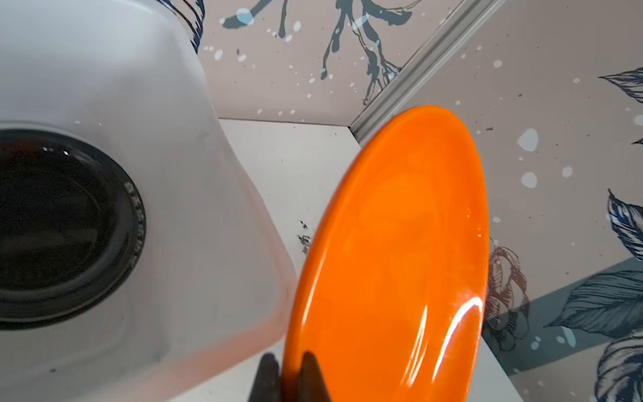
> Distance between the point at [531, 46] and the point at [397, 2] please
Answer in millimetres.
232 millimetres
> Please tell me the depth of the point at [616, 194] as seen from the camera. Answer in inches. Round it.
22 inches
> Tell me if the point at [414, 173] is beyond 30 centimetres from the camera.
No
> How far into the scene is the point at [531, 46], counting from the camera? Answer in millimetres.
599 millimetres
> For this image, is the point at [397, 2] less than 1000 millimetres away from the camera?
Yes
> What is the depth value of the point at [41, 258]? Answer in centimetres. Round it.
26 centimetres
